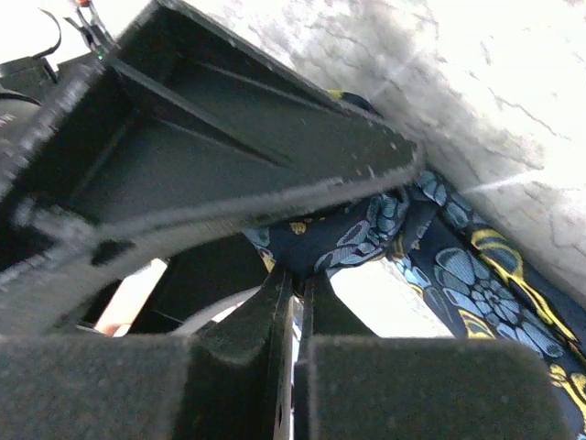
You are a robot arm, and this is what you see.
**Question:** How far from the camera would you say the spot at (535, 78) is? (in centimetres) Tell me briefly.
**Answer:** Seen from the camera, the spot at (535, 78) lies at a depth of 8.2 centimetres.

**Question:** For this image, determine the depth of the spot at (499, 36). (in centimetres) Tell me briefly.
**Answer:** From the lens, the spot at (499, 36) is about 8.4 centimetres away.

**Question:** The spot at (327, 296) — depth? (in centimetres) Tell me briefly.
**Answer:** From where the picture was taken, the spot at (327, 296) is about 10.3 centimetres away.

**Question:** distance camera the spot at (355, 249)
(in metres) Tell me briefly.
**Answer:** The spot at (355, 249) lies at roughly 0.134 metres from the camera.

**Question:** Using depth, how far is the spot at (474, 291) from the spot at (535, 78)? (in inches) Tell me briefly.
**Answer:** The Euclidean distance from the spot at (474, 291) to the spot at (535, 78) measures 2.7 inches.

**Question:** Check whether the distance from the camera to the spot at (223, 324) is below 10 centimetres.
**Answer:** Yes

